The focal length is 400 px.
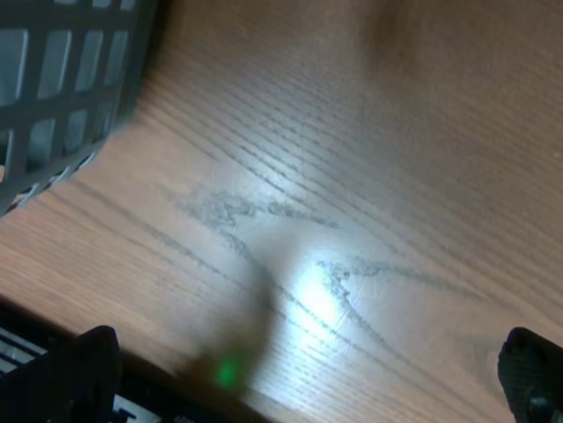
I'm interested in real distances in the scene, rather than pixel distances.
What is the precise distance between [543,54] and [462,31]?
0.044 meters

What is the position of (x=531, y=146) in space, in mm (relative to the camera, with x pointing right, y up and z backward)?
(141, 37, -216)

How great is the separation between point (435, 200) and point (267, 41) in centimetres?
13.7

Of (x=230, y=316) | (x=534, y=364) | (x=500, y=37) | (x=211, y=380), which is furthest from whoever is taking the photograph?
(x=211, y=380)

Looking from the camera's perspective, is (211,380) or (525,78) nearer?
(525,78)

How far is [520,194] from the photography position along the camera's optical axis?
226 mm

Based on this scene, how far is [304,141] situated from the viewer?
0.245m

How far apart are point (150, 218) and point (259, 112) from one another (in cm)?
11.2

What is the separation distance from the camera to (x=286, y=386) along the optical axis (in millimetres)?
318

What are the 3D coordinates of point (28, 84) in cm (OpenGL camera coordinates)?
(-8.9, 4.5, -14.5)

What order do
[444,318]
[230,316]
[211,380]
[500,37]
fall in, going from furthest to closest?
[211,380] → [230,316] → [444,318] → [500,37]

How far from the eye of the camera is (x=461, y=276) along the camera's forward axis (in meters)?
0.252

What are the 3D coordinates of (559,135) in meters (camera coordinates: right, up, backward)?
(0.154, 0.042, -0.210)

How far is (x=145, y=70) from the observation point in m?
0.251

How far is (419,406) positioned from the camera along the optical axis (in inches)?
11.68

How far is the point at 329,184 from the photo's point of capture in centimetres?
25.1

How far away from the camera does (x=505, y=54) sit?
0.203m

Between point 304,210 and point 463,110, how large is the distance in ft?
0.368

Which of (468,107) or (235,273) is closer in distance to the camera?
(468,107)

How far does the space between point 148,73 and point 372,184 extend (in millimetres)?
155

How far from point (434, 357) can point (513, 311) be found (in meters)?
0.063

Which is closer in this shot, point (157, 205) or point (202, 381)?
point (157, 205)

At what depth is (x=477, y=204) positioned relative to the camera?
0.234 metres
